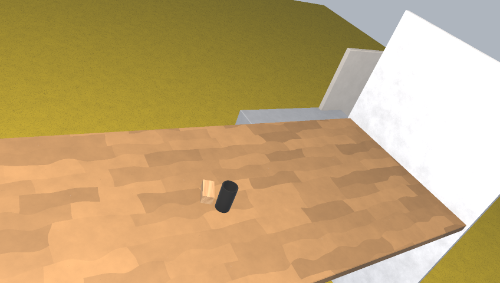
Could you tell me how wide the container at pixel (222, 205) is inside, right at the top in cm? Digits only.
4.0
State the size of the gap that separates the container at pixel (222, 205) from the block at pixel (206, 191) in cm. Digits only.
0.8
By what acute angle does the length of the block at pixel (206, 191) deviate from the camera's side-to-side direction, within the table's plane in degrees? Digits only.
85
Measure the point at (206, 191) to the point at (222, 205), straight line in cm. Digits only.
6.0
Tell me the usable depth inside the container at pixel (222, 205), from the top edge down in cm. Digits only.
7.6
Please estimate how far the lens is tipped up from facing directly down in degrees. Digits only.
57
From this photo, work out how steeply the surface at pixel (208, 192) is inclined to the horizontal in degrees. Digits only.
0
